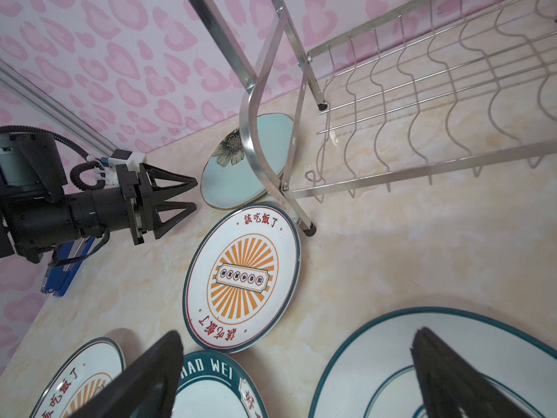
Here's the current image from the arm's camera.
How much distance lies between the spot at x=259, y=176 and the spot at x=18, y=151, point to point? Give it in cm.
about 26.7cm
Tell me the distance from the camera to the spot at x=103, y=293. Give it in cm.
about 46.7cm
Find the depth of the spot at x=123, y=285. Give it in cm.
about 44.8cm
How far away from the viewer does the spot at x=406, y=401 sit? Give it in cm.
about 16.9cm
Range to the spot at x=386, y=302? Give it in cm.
about 21.2cm
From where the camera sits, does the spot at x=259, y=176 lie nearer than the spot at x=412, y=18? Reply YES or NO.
YES
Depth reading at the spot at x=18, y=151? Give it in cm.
about 27.3cm
